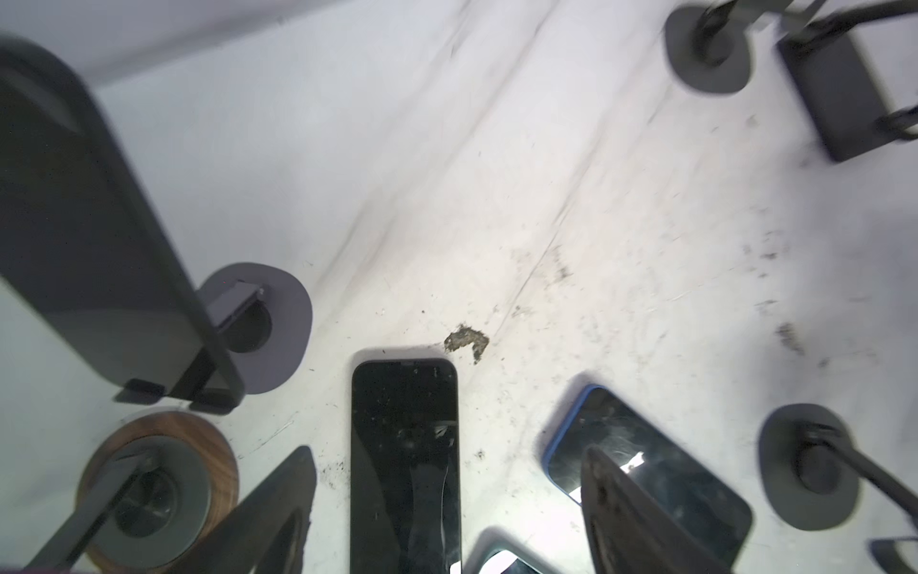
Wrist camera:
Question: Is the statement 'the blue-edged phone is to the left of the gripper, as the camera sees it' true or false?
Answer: false

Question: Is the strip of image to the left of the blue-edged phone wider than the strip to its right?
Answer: yes

